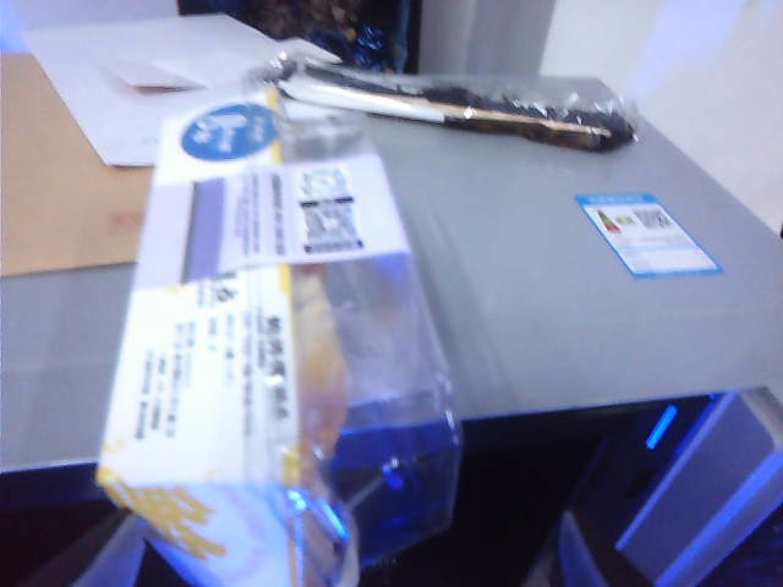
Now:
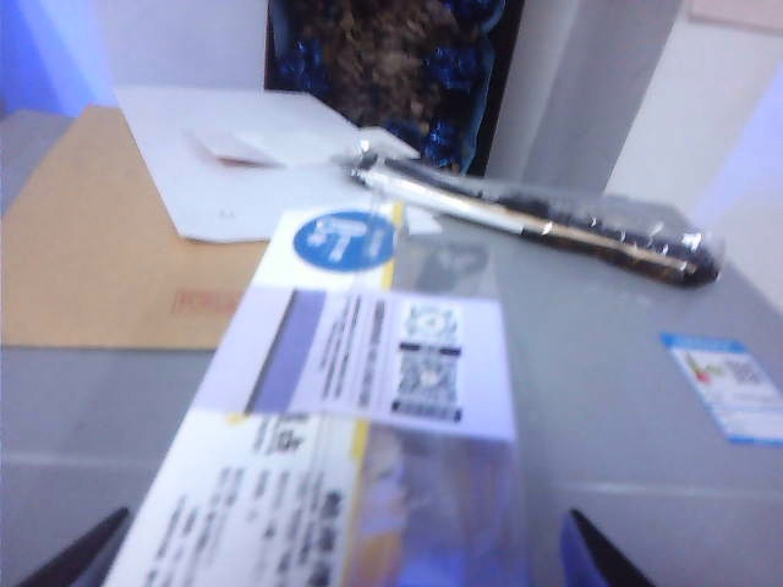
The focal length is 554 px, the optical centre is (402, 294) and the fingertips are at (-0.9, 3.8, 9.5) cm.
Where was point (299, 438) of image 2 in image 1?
[233, 290]
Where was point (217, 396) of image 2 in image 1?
[153, 277]
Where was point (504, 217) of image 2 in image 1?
[426, 108]
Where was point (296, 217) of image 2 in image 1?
[177, 121]
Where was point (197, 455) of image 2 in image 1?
[151, 319]
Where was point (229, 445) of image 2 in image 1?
[176, 308]
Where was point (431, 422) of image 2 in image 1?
[339, 253]
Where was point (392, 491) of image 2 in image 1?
[320, 306]
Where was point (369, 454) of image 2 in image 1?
[295, 286]
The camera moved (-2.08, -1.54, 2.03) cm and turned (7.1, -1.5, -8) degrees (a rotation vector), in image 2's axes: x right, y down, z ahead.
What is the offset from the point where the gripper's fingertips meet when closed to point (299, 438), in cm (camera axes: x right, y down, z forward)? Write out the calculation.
In image 1: (233, 290)
Lens distortion: small
With the camera's turn undone = (233, 290) rotated by (-7.1, 1.5, 8) degrees = (245, 336)
Disparity in y = 336 - 438 = -102 px
Pixels from centre = 336 - 294 = 42 px
Depth = (focal length * move down - pixels from centre * move ahead) / disparity = (554 * (-1.54) - 42 * 2.03) / (-102) = (-853.16 - 85.26) / (-102) = -938.42 / (-102) = 9.2 cm
Right of the camera = (x - centre x) * depth / focal length = (299 - 402) * 9.2 / 554 = -1.7 cm
Down from the camera = (y - centre y) * depth / focal length = (438 - 294) * 9.2 / 554 = 2.4 cm
From the fingertips = (right, down, depth) - fingertips = (-1.7, 2.4, 9.2) - (-0.9, 3.8, 9.5) = (-0.8, -1.4, -0.3) cm
Between the fingers? maybe
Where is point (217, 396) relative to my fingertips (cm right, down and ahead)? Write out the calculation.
In image 1: (153, 277)
Lens distortion: small
With the camera's turn undone = (153, 277) rotated by (-7.1, 1.5, 8) degrees = (170, 312)
Disparity in y = 312 - 396 = -84 px
Pixels from centre = 312 - 294 = 18 px
Depth = (focal length * move down - pixels from centre * move ahead) / disparity = (554 * (-1.54) - 18 * 2.03) / (-84) = (-853.16 - 36.54) / (-84) = -889.7 / (-84) = 10.6 cm
Right of the camera = (x - centre x) * depth / focal length = (217 - 402) * 10.6 / 554 = -3.5 cm
Down from the camera = (y - centre y) * depth / focal length = (396 - 294) * 10.6 / 554 = 2.0 cm
From the fingertips = (right, down, depth) - fingertips = (-3.5, 2.0, 10.6) - (-0.9, 3.8, 9.5) = (-2.6, -1.8, 1.1) cm
Between the fingers? no
